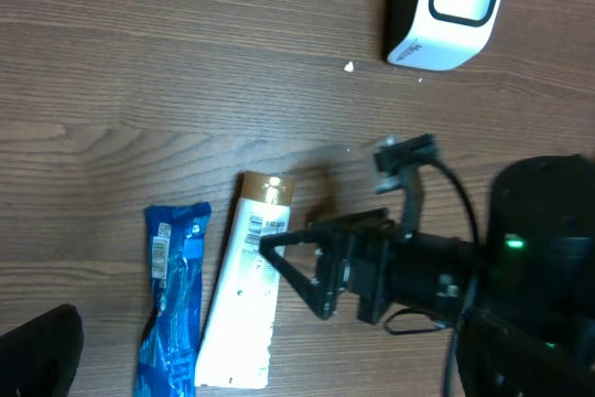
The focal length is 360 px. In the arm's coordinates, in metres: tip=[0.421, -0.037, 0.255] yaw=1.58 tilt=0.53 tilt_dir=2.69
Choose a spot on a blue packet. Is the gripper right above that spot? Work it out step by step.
Blue packet: at (176, 224)
Where the gripper would land: (199, 239)
Error right in the picture ≈ -0.019 m
Error up in the picture ≈ 0.013 m
Picture right, in the arm's axes = (cos(yaw), sin(yaw)) = (cos(1.58), sin(1.58)) = (-0.009, 1.000)
Picture up, in the arm's axes = (-sin(yaw), cos(yaw)) = (-1.000, -0.009)
Move = error right · picture right + error up · picture up = -0.019 · (-0.009, 1.000) + 0.013 · (-1.000, -0.009) = (-0.013, -0.019) m
Target = tip + move = (0.421, -0.037) + (-0.013, -0.019) = (0.408, -0.056) m
Distance to move = √((-0.013)² + (-0.019)²) = 0.023 m
Lined up (within 0.02 m)? 0.023 ≥ 0.02, so no
